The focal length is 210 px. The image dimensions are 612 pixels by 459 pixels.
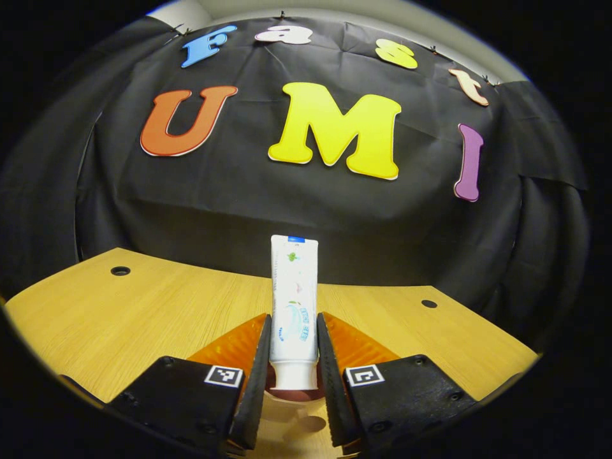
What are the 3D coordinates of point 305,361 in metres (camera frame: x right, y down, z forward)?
(0.001, 0.084, 0.092)

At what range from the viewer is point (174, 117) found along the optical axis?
0.395 meters

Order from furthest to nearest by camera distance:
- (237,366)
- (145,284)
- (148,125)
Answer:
(148,125) → (145,284) → (237,366)

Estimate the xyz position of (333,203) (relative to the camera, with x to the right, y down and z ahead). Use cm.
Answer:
(6.3, -6.7, 46.1)

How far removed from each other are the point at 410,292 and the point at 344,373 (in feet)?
1.865

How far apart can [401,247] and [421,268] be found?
0.130 meters

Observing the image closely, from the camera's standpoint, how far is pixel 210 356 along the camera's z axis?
7.5 centimetres

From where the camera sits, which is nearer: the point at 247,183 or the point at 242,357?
the point at 242,357

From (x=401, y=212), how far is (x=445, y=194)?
176mm

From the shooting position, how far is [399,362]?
0.063 meters

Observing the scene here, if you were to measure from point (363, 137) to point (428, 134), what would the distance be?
227mm

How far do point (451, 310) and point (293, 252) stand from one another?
54.9 cm

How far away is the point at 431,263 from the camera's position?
1.818 ft

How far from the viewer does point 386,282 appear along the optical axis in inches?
21.38

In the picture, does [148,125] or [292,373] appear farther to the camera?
[148,125]

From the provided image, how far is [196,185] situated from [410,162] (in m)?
0.546

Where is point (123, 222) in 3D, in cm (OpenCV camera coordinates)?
(-51.1, -2.7, 40.3)

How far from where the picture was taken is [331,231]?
0.475 meters

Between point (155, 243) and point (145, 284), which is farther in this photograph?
point (155, 243)

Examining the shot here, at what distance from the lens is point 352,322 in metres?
0.350

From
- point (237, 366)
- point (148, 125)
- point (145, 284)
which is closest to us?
point (237, 366)

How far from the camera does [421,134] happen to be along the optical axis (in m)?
0.457

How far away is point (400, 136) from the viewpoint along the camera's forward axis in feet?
1.478
